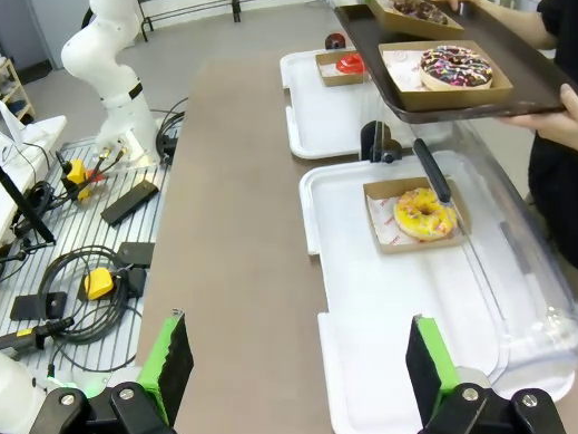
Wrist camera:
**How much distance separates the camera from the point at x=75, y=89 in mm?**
3315 mm

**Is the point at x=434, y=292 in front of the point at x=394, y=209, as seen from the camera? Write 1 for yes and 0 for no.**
1

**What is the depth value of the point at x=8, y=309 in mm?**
749 mm

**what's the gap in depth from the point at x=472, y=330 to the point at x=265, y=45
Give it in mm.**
2744 mm

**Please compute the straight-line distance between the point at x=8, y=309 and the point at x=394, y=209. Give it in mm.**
847 mm

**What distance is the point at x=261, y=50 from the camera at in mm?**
3132 mm

